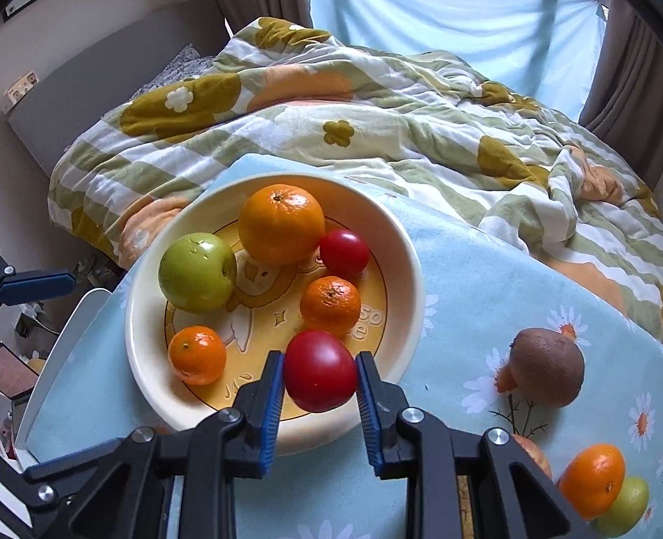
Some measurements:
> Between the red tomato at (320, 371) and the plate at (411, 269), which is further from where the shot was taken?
Comparing the red tomato at (320, 371) and the plate at (411, 269), the more distant object is the plate.
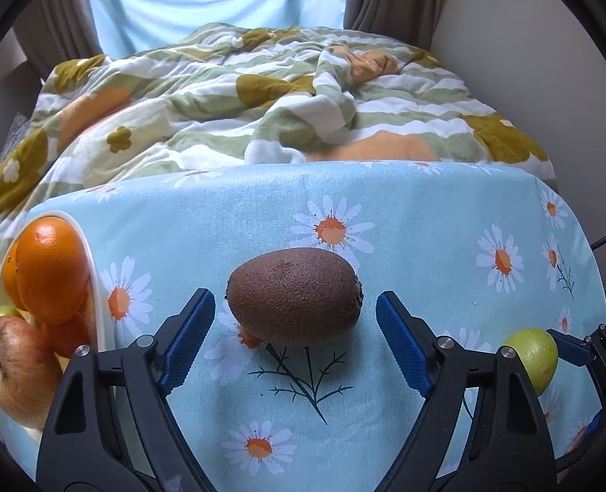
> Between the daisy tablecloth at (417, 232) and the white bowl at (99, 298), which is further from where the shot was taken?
Comparing the daisy tablecloth at (417, 232) and the white bowl at (99, 298), the more distant object is the daisy tablecloth.
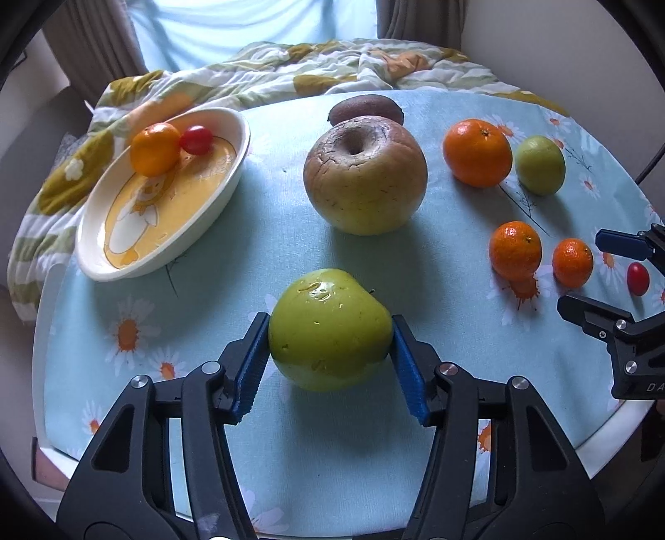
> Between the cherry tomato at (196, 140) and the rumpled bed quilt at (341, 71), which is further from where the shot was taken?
Comparing the cherry tomato at (196, 140) and the rumpled bed quilt at (341, 71), the more distant object is the rumpled bed quilt.
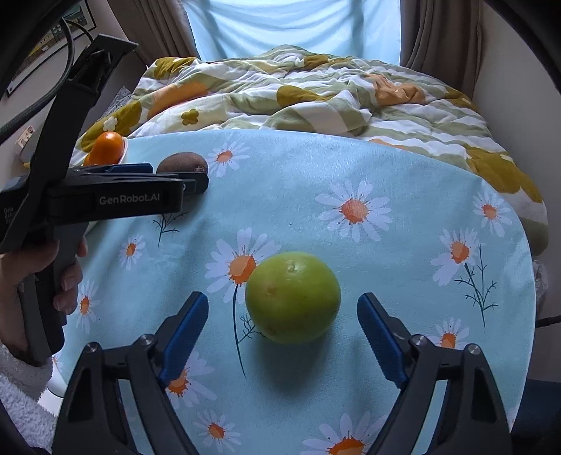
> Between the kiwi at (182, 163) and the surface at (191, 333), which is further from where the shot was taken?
Comparing the kiwi at (182, 163) and the surface at (191, 333), the more distant object is the kiwi at (182, 163).
